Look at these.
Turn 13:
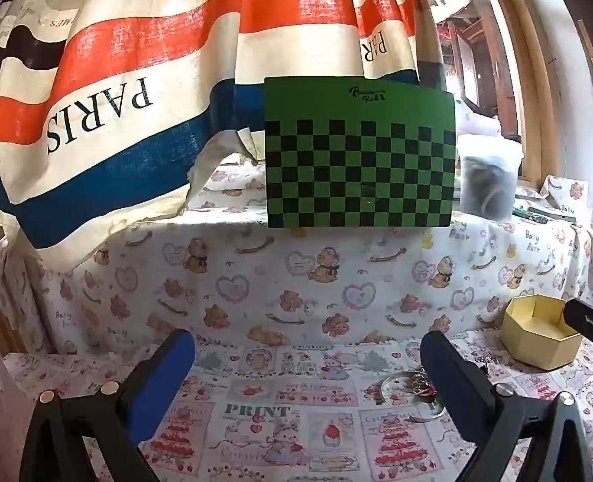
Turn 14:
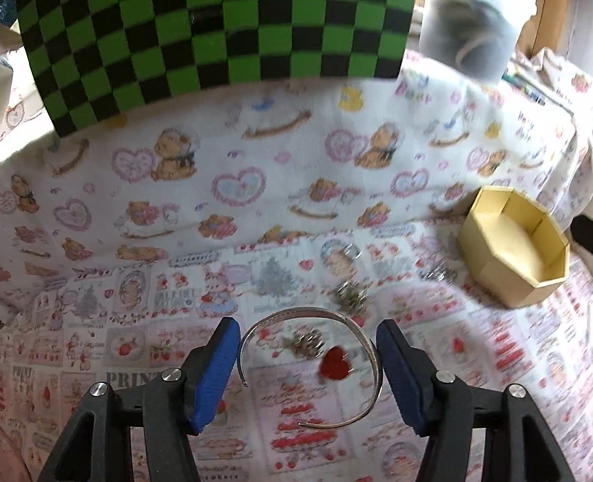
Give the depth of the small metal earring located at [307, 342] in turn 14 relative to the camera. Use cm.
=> 17.3 cm.
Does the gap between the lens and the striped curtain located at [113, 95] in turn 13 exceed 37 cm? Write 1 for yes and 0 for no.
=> 0
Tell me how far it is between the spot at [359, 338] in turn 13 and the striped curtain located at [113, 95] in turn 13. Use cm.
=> 37.0 cm.
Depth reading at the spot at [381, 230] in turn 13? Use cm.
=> 25.2 cm.
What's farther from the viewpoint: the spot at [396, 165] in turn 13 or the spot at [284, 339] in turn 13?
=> The spot at [284, 339] in turn 13.
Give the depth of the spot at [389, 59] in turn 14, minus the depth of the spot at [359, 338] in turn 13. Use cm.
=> -18.8 cm.
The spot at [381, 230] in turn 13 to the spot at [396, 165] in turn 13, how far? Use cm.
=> 6.8 cm.
